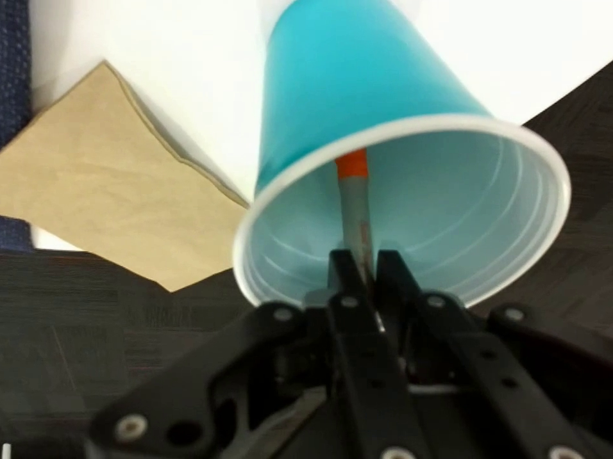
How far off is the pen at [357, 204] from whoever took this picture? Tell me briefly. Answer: 17.3 cm or so.
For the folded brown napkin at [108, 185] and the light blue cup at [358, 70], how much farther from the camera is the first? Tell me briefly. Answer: by 11.5 cm
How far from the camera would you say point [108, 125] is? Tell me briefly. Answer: 22.1 cm or so.
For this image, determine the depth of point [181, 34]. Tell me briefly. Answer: 20.0 cm from the camera.
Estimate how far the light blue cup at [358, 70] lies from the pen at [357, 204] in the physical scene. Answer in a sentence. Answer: They're about 5.2 cm apart.
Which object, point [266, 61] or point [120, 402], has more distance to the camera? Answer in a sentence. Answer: I think point [266, 61].
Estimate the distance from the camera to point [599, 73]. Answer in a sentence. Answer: I'd estimate 113.0 cm.
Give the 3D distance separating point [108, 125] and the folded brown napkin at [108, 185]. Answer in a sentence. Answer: It's about 4.3 cm.
